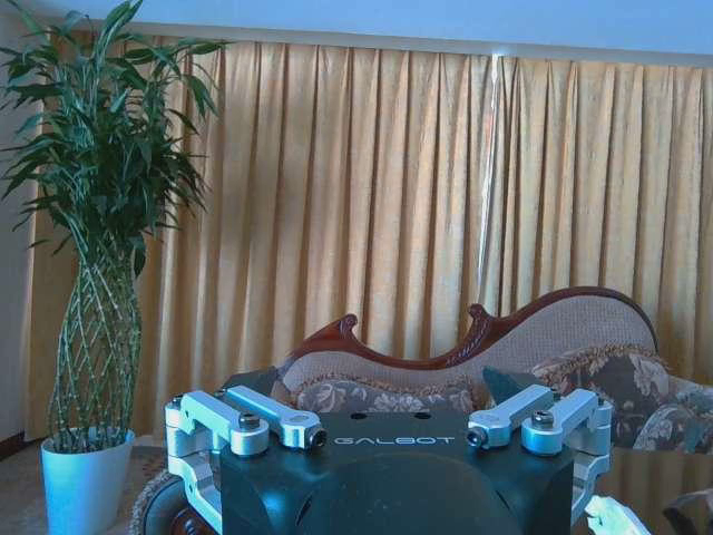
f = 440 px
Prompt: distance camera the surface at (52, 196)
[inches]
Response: 65.3 in

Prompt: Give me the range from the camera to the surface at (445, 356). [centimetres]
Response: 195.6 cm

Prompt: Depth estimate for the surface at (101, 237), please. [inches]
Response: 69.5 in

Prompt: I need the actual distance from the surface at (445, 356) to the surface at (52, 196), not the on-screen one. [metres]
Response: 1.710 m

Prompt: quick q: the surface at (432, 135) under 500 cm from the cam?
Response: Yes

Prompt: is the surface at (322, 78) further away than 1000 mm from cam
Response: Yes

